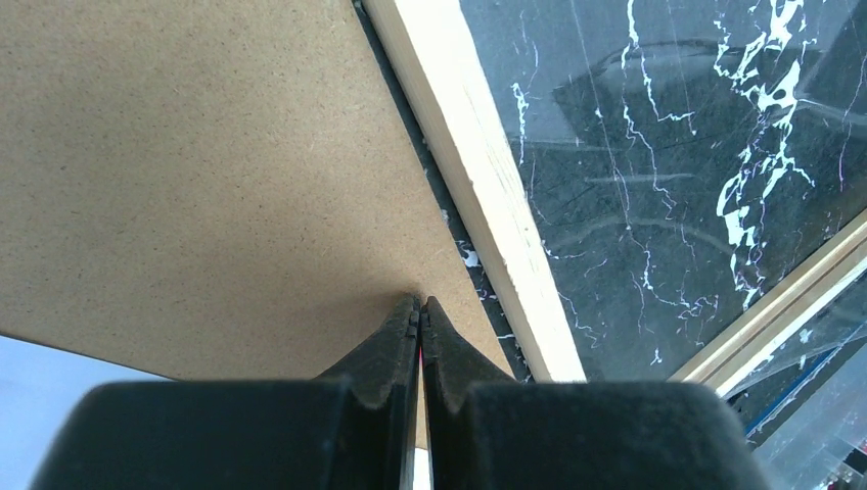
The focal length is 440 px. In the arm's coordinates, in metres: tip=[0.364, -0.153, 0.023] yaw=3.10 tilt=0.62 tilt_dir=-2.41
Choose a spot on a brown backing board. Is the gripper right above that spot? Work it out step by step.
Brown backing board: pixel (224, 232)
Spot straight below the gripper: (415, 298)
Offset right in the picture ≈ -0.055 m
Offset up in the picture ≈ 0.036 m
Picture right, in the arm's axes = (cos(yaw), sin(yaw)) = (cos(3.10), sin(3.10)) = (-0.999, 0.042)
Picture up, in the arm's axes = (-sin(yaw), cos(yaw)) = (-0.042, -0.999)
Move = offset right × picture right + offset up × picture up = -0.055 × (-0.999, 0.042) + 0.036 × (-0.042, -0.999) = (0.053, -0.038) m
Target = tip + move = (0.364, -0.153) + (0.053, -0.038) = (0.417, -0.191) m
Distance to move = √(0.053² + (-0.038)²) = 0.065 m
Lined up (within 0.02 m)? 0.065 ≥ 0.02, so no
